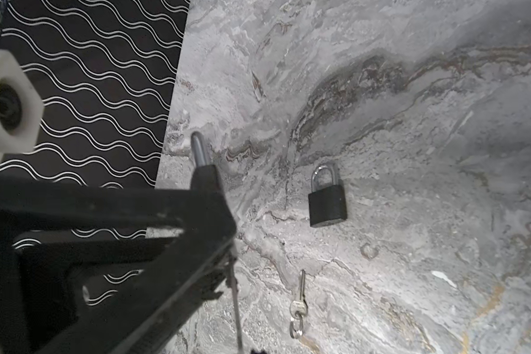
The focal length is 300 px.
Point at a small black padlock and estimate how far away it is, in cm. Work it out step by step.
Pixel: (328, 209)
Edges: (321, 164), (329, 225)
Apparent size = sqrt((329 - 321)**2 + (225 - 164)**2) = 62 px
Real size ~ 5.4 cm
Distance from the camera = focal length * real size / apparent size = 300 * 5.4 / 62 = 26.1 cm
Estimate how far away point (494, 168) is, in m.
0.174
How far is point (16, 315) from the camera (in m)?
0.073
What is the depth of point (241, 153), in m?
0.379
